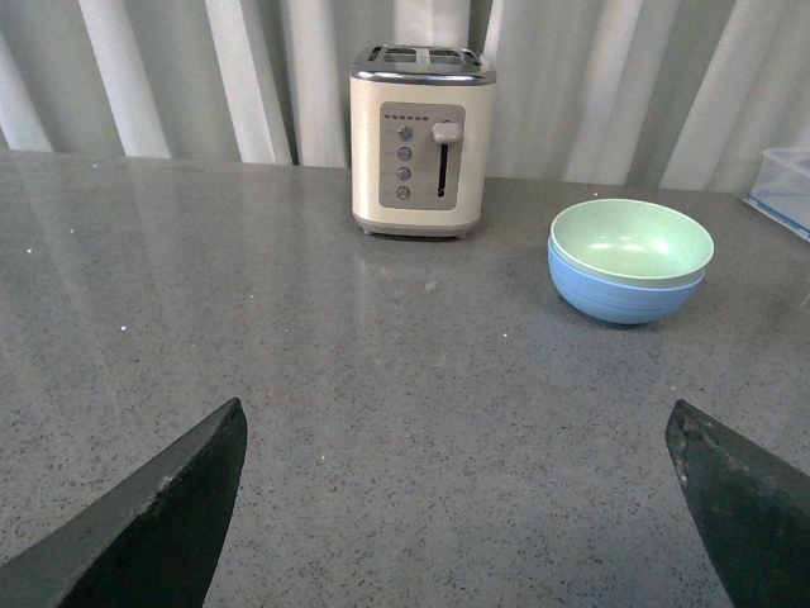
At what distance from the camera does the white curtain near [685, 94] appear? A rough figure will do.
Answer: 71 cm
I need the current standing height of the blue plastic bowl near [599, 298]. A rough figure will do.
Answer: 5 cm
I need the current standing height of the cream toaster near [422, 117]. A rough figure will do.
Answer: 18 cm
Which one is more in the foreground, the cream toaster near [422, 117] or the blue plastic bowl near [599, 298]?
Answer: the blue plastic bowl
